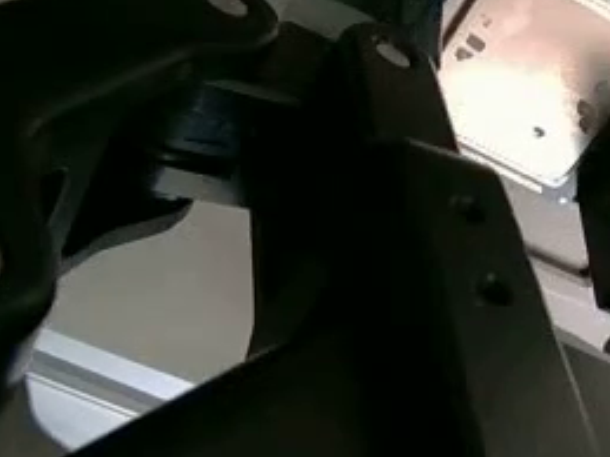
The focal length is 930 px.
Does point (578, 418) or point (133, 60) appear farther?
point (133, 60)

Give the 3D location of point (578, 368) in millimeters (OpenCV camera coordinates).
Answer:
(26, 13, 86)

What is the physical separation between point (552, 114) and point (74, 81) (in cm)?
7.7

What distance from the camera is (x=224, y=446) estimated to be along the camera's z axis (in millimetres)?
69

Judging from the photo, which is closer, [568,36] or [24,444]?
[24,444]

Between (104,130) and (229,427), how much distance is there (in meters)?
0.039

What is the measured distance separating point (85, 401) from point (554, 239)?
4.93 inches

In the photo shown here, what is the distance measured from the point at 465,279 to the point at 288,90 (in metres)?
0.041

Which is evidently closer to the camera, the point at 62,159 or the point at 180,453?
the point at 180,453

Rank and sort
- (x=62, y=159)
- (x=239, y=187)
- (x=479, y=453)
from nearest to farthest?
1. (x=479, y=453)
2. (x=62, y=159)
3. (x=239, y=187)

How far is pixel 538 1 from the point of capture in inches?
5.09

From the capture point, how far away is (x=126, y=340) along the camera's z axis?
8.19 inches

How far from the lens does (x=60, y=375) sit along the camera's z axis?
23.0cm

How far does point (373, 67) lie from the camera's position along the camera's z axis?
10.8 cm

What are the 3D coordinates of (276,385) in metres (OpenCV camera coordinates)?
(-0.002, 0.012, 0.076)

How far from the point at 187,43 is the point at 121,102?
0.035 ft

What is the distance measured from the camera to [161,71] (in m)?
0.099

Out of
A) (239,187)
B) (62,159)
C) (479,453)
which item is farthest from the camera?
(239,187)

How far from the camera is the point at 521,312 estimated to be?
3.12 inches

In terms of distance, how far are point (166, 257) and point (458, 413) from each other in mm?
129

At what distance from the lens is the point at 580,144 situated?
14.3cm

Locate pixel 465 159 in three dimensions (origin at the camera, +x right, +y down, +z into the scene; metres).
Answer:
(0.017, -0.007, 0.096)

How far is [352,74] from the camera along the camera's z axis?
106mm
